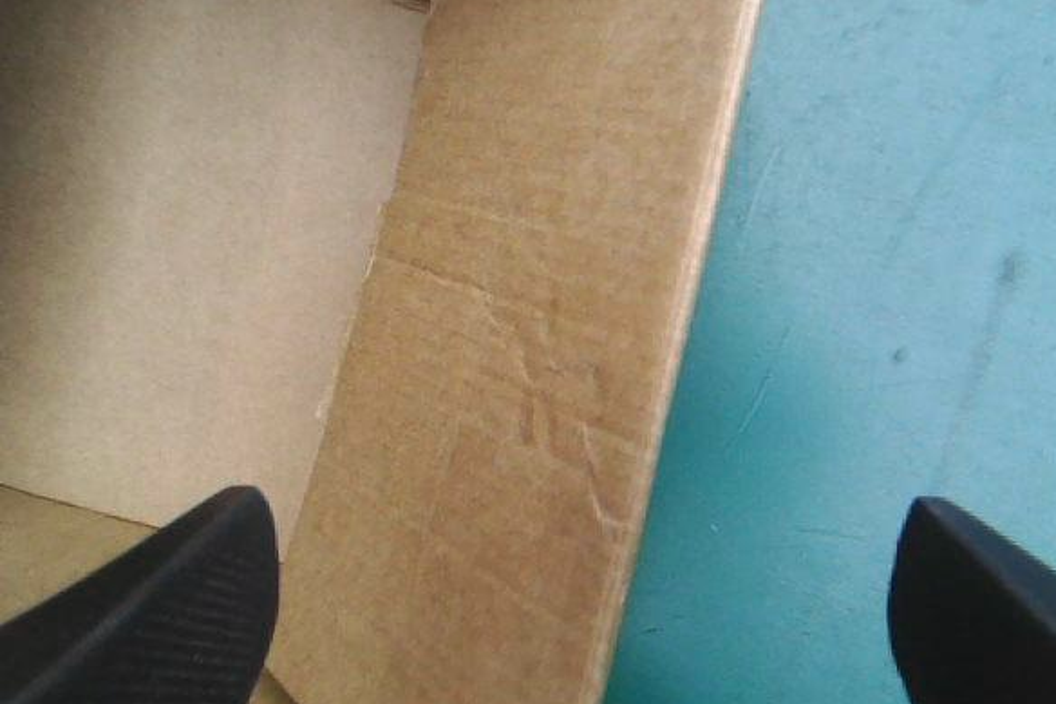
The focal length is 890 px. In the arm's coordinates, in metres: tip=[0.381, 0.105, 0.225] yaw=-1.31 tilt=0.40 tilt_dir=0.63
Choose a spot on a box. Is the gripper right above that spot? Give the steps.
Box: pixel (436, 371)
Where the gripper would land: (609, 511)
Offset right in the picture ≈ -0.042 m
Offset up in the picture ≈ 0.022 m
Picture right, in the arm's axes = (cos(yaw), sin(yaw)) = (cos(-1.31), sin(-1.31)) = (0.258, -0.966)
Picture up, in the arm's axes = (-sin(yaw), cos(yaw)) = (0.966, 0.258)
Move = offset right × picture right + offset up × picture up = -0.042 × (0.258, -0.966) + 0.022 × (0.966, 0.258) = (0.010, 0.046) m
Target = tip + move = (0.381, 0.105) + (0.010, 0.046) = (0.391, 0.151) m
Length of the move = √(0.010² + 0.046²) = 0.047 m
Lined up (within 0.02 m)? 0.047 ≥ 0.02, so no
